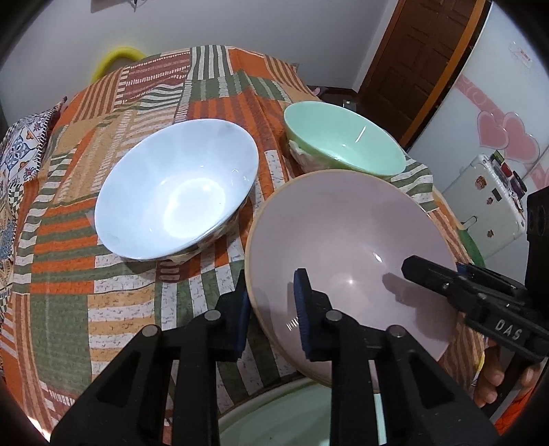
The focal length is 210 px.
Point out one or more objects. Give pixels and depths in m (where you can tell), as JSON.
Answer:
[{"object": "pale green plate", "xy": [292, 418]}, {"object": "blue bowl", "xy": [178, 191], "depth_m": 0.189}, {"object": "pink bowl", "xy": [347, 247], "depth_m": 0.169}]

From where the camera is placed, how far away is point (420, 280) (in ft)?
0.39

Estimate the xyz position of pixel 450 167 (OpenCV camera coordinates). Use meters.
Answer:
(1.029, -0.316, 0.889)

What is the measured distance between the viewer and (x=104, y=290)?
0.438 feet

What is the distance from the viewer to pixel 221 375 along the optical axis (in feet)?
0.34

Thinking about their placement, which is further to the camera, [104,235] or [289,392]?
[104,235]

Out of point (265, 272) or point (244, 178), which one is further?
point (244, 178)

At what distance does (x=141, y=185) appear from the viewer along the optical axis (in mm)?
171

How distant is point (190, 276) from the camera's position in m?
0.14

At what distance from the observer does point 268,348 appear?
114 millimetres

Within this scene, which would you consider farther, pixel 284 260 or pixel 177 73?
pixel 177 73

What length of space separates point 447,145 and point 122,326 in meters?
1.45

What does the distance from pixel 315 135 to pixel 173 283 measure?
22.2cm

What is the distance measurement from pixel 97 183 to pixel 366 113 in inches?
89.63

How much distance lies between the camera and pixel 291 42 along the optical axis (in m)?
1.17

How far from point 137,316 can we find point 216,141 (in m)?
0.17

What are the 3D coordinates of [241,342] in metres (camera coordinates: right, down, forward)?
(-0.013, 0.047, 0.072)

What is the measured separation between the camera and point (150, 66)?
37.0cm
